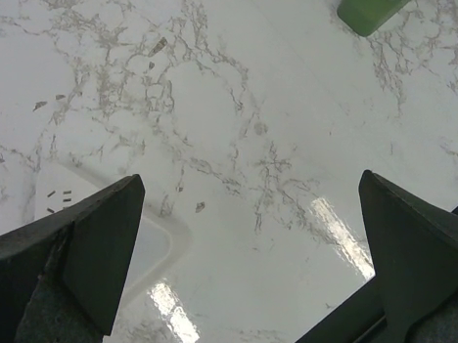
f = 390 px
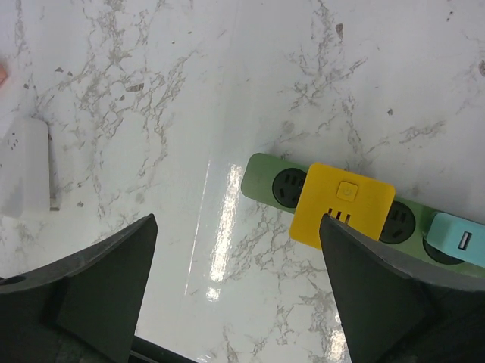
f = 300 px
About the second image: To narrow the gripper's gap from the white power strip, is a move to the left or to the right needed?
left
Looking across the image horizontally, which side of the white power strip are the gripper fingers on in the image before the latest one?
right
